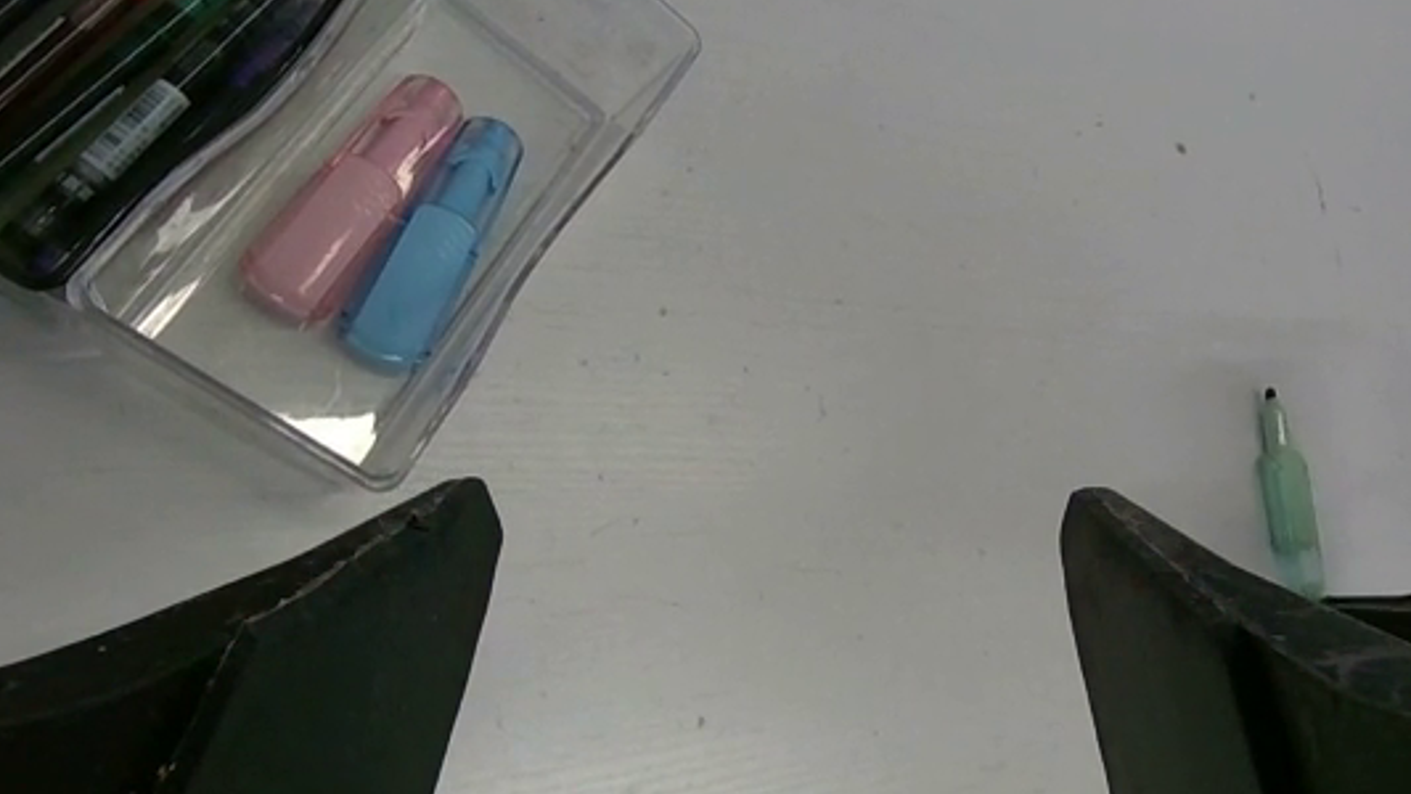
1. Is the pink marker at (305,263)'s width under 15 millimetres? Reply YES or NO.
NO.
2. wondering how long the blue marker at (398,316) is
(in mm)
I make the blue marker at (398,316) about 85 millimetres.
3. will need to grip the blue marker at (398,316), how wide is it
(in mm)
That'd be about 22 millimetres.
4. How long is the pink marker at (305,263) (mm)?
It's about 86 millimetres long.
